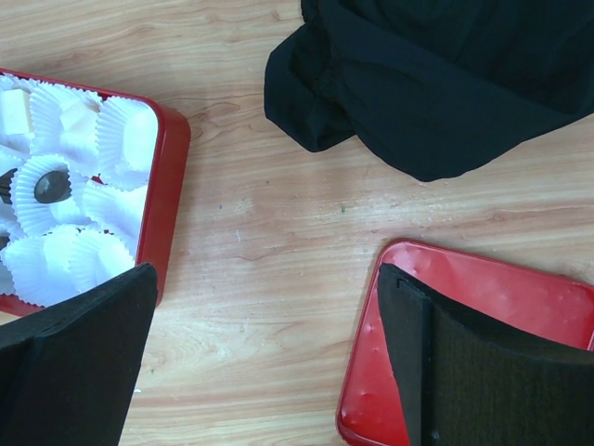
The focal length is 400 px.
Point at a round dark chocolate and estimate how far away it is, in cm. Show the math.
Pixel: (52, 188)
Endpoints: (34, 191), (69, 183)
Span in pixels = √((69 − 34)² + (191 − 183)²) = 36 px
True span ≈ 3.0 cm
Depth = focal length × true span / span in pixels = 400 × 3.0 / 36 = 33.3 cm
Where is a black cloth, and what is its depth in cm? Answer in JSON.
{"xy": [448, 78], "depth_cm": 24.1}
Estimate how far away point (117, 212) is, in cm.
33.6
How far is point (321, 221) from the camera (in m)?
0.34
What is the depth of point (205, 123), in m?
0.34
